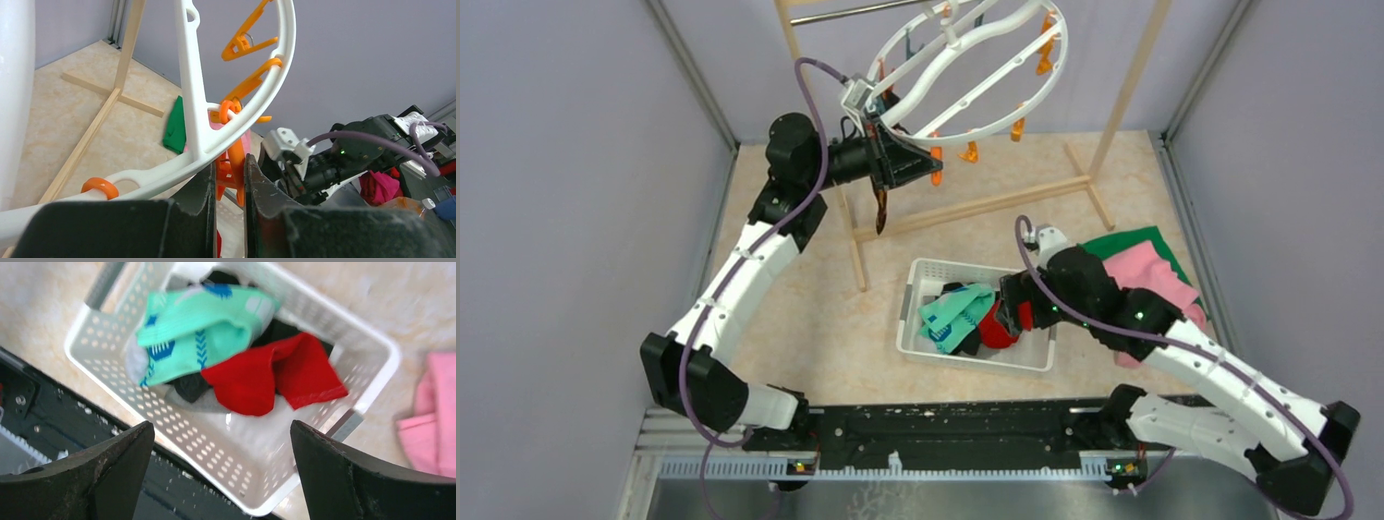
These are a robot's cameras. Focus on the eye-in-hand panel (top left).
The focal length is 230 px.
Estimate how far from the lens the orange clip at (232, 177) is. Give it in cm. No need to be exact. 13 cm
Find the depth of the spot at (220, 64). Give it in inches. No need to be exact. 32 in
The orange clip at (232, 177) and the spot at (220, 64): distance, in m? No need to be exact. 0.72 m
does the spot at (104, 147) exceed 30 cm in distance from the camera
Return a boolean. true
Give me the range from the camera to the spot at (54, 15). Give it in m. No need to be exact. 0.57 m
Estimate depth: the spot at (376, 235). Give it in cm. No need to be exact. 3 cm
